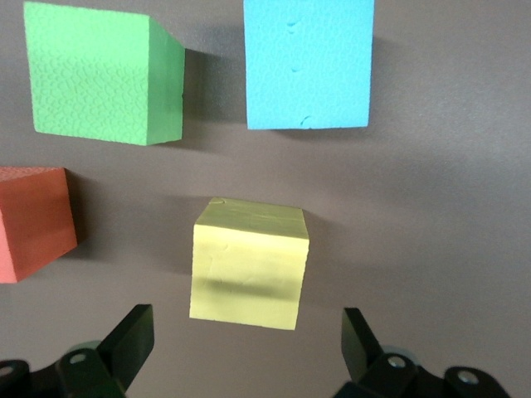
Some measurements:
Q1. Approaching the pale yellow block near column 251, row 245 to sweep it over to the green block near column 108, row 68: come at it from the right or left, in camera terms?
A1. Right

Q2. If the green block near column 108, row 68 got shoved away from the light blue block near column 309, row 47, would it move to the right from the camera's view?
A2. No

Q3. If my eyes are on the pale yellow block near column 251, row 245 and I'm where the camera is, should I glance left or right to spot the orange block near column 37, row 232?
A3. Left

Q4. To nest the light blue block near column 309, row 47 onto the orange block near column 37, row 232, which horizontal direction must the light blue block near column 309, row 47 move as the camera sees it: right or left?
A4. Left

